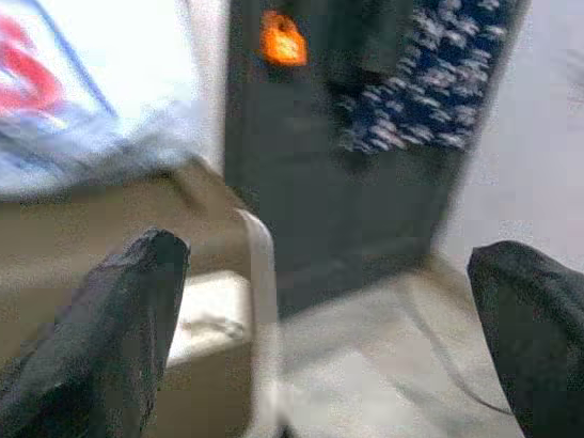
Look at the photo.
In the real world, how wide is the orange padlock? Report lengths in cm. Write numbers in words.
eight centimetres
